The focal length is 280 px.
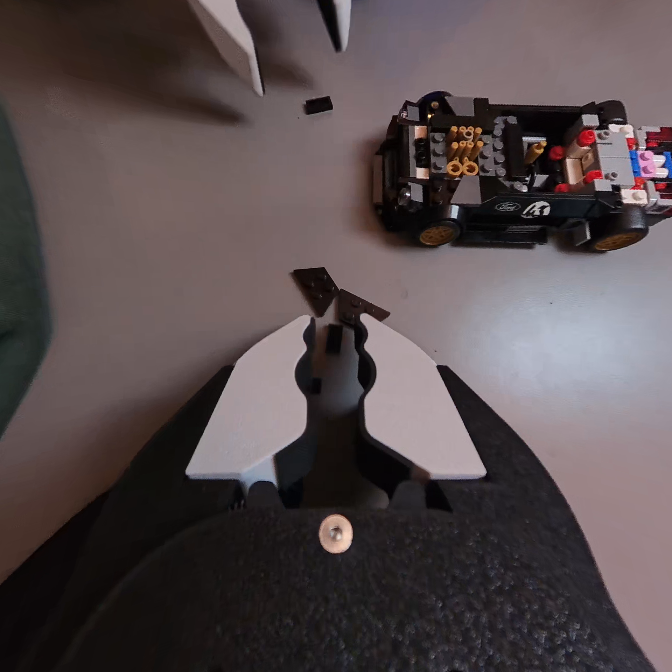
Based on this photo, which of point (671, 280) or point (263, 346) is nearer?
point (263, 346)

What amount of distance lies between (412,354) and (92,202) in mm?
205

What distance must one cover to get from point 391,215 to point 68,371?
193mm

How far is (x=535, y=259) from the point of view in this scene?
0.162 meters

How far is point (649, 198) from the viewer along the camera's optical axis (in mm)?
145

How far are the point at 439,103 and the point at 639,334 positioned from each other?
166 millimetres

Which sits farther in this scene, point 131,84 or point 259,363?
point 131,84

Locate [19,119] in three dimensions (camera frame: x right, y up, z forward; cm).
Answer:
(-20.2, 13.8, 18.0)

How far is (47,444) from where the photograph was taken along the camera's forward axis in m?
0.141

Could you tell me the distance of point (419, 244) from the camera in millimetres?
164

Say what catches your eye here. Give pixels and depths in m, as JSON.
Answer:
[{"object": "grey table", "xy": [145, 218], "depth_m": 0.167}]

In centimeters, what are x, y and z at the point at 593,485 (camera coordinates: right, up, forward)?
(12.6, -7.3, 13.8)

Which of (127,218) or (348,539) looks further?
(127,218)

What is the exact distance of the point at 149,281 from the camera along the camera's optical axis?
0.522 feet

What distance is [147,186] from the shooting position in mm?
171

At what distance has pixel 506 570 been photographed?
0.148 ft

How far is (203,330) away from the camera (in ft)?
0.504

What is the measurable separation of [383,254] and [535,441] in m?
0.125
